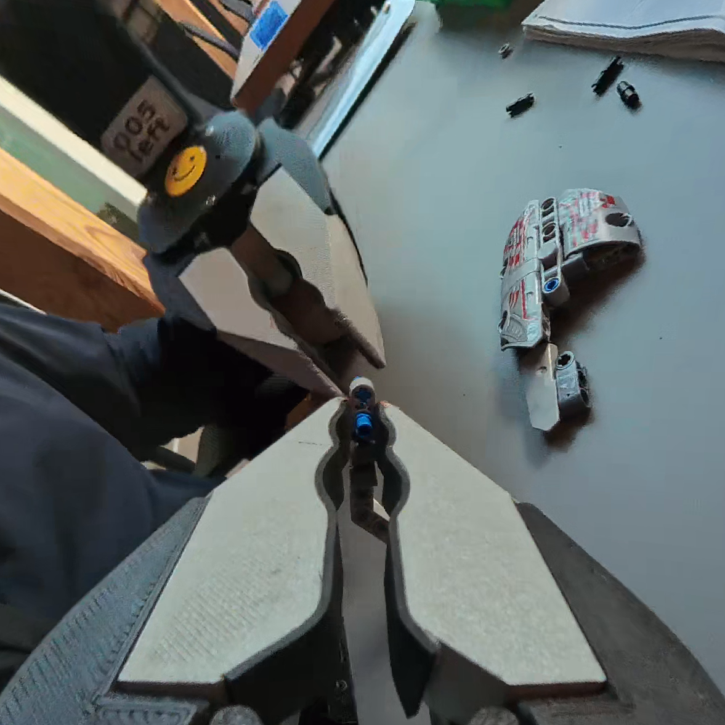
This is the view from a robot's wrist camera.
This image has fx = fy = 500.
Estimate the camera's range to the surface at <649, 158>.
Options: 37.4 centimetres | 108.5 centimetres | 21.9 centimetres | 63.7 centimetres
21.9 centimetres
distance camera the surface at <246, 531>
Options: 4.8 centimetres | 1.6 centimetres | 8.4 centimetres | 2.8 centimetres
8.4 centimetres
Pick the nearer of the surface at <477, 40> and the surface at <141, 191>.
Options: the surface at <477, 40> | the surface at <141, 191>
the surface at <477, 40>
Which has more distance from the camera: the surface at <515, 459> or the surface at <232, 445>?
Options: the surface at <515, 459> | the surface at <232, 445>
the surface at <232, 445>
